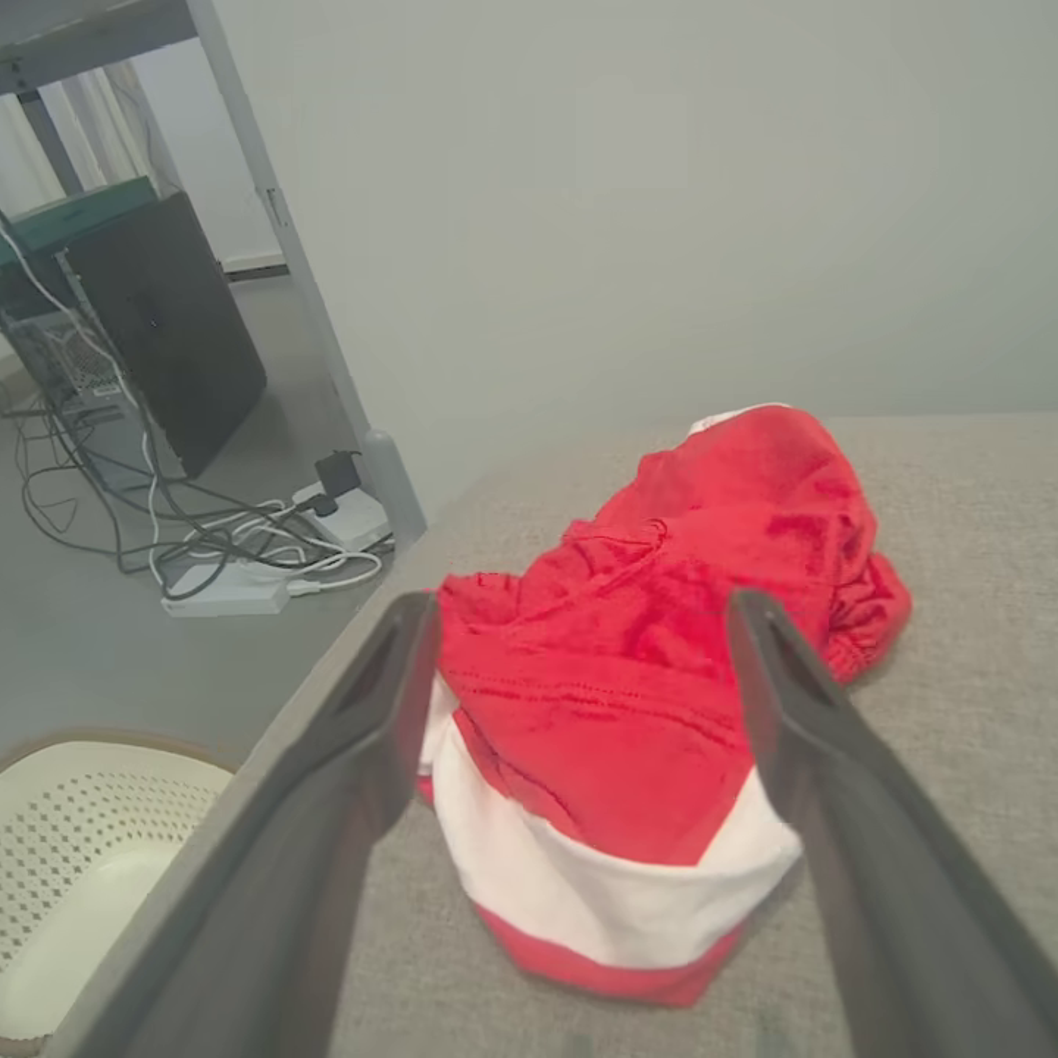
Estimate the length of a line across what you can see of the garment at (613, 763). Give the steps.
Physical size: about 17.6 cm
Edge pixels: (453, 863), (902, 583)
Apparent size = sqrt((902 - 453)^2 + (863 - 583)^2) = 529 px
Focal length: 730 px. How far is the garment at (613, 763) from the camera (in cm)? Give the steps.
Depth = focal length * physical size / apparent size = 730 * 17.6 / 529 = 24.3 cm
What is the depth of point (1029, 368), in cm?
61.6
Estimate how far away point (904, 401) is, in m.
0.662
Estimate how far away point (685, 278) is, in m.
0.650
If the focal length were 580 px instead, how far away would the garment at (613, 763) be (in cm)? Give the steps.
Depth = focal length * physical size / apparent size = 580 * 17.6 / 529 = 19.3 cm
